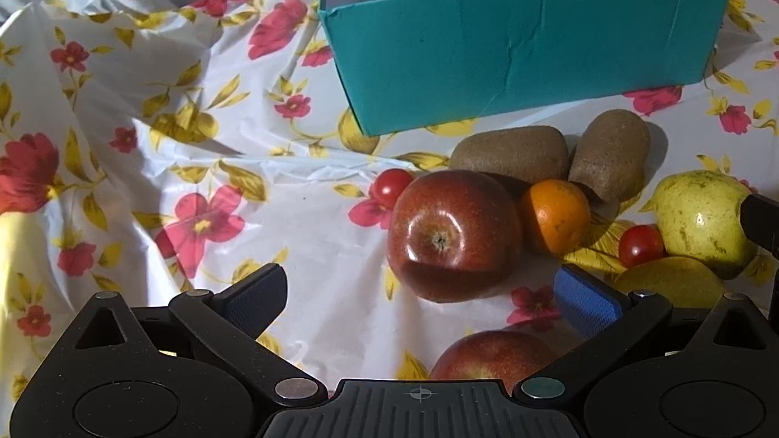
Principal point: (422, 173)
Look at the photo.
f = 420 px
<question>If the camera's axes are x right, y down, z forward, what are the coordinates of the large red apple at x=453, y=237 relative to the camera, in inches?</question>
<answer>(0.6, 1.3, 7.4)</answer>
